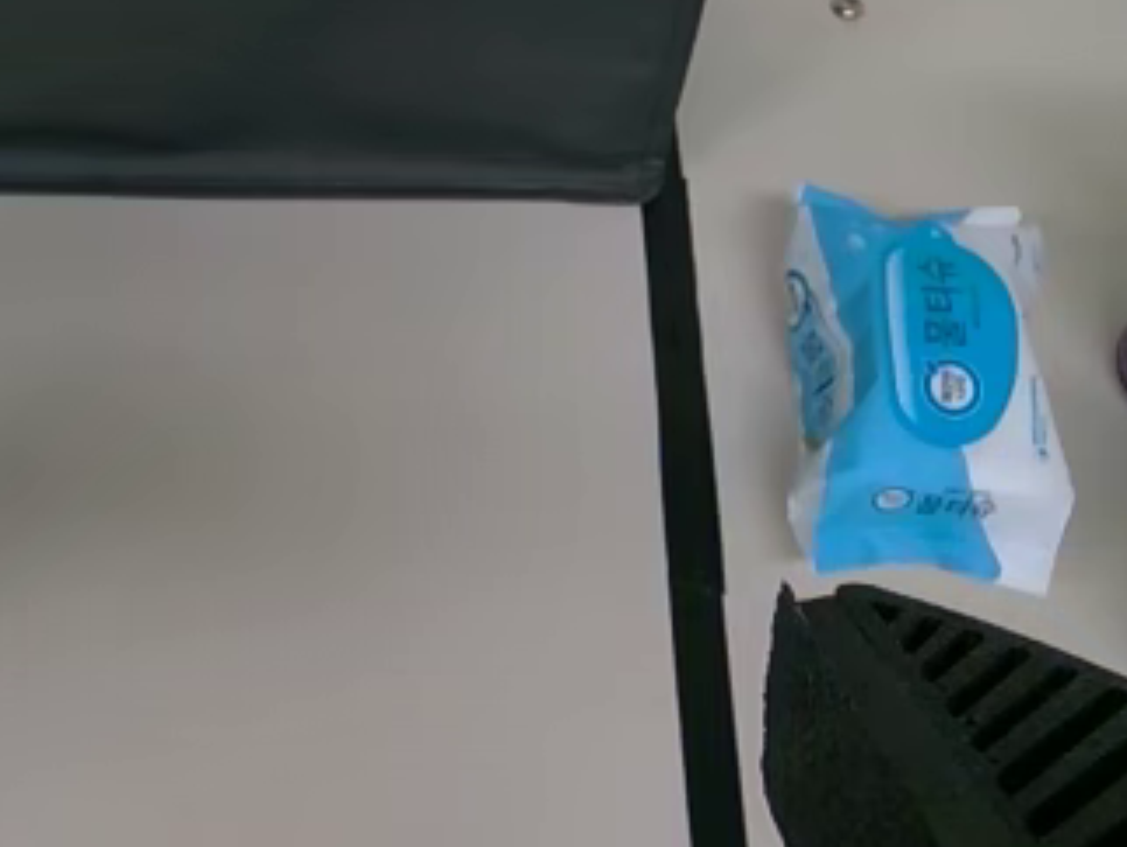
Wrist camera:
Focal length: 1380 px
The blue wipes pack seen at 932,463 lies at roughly 44 cm from the camera.
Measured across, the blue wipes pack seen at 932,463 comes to 8 cm.
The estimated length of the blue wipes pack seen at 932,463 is 12 cm.
